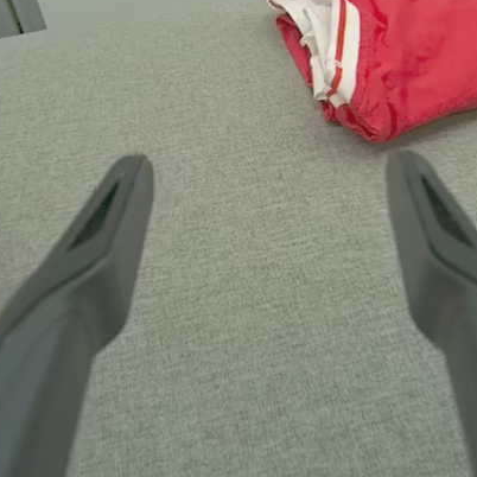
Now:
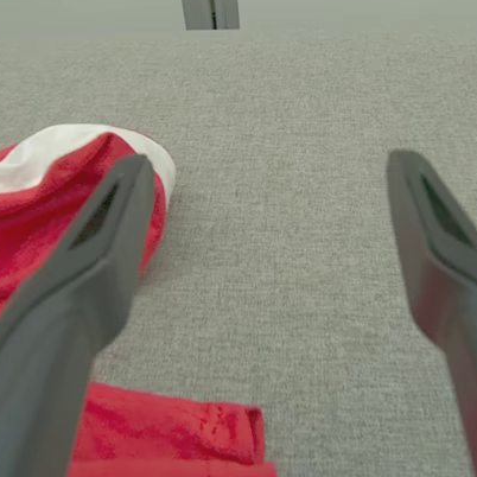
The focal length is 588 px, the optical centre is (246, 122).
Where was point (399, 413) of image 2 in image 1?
[139, 354]
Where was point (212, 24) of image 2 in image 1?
[17, 30]
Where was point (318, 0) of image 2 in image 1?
out of view
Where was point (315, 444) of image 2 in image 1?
hidden
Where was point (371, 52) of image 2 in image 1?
[142, 33]
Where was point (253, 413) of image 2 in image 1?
out of view
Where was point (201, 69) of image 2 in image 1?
out of view
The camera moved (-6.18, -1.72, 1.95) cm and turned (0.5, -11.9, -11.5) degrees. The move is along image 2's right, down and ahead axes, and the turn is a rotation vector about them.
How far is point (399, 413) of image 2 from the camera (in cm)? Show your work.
Match in image 1: (139, 354)
Lens distortion: small
Without the rotation = (139, 354) rotated by (-0.5, 11.9, 11.5) degrees = (218, 341)
Shift in x = 218 - 399 = -181 px
Pixels from centre = 218 - 246 = -28 px
Depth = (focal length * move right - pixels from centre * move ahead) / shift = (588 * (-6.18) - (-28) * 1.95) / (-181) = (-3633.84 - (-54.6)) / (-181) = -3579.24 / (-181) = 19.8 cm
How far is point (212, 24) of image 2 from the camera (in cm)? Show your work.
Match in image 1: (17, 30)
Lens distortion: small
Without the rotation = (17, 30) rotated by (-0.5, 11.9, 11.5) degrees = (169, 10)
Shift in x = 169 - 212 = -43 px
Pixels from centre = 169 - 246 = -77 px
Depth = (focal length * move right - pixels from centre * move ahead) / shift = (588 * (-6.18) - (-77) * 1.95) / (-43) = (-3633.84 - (-150.15)) / (-43) = -3483.69 / (-43) = 81.0 cm
